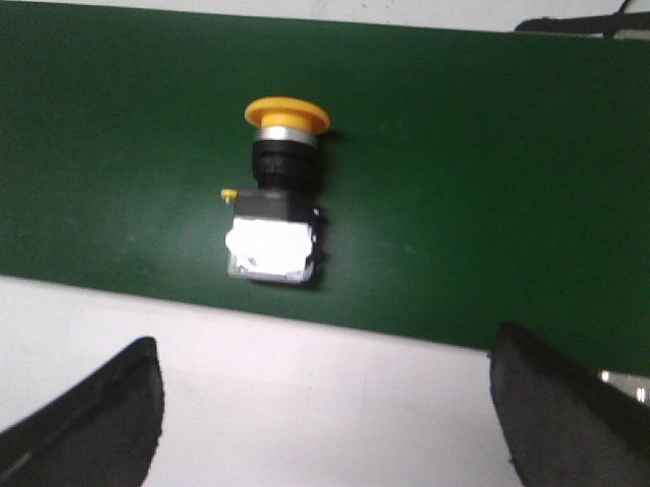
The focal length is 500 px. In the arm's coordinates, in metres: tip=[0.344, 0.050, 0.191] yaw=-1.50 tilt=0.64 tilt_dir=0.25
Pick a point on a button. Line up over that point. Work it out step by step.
Button: at (276, 194)
Spot straight below the gripper: (371, 368)
Gap right in the picture: about -0.031 m
Gap up in the picture: about 0.071 m
Picture right, in the arm's axes = (cos(yaw), sin(yaw)) = (cos(-1.50), sin(-1.50)) = (0.071, -0.997)
Picture up, in the arm's axes = (-sin(yaw), cos(yaw)) = (0.997, 0.071)
Move = gap right * picture right + gap up * picture up = -0.031 * (0.071, -0.997) + 0.071 * (0.997, 0.071) = (0.069, 0.036) m
New position = tip + move = (0.344, 0.050) + (0.069, 0.036) = (0.413, 0.086) m
Length of the move = sqrt(0.069^2 + 0.036^2) = 0.078 m
Lined up to begin with (within 0.02 m)? 0.078 >= 0.02, so no
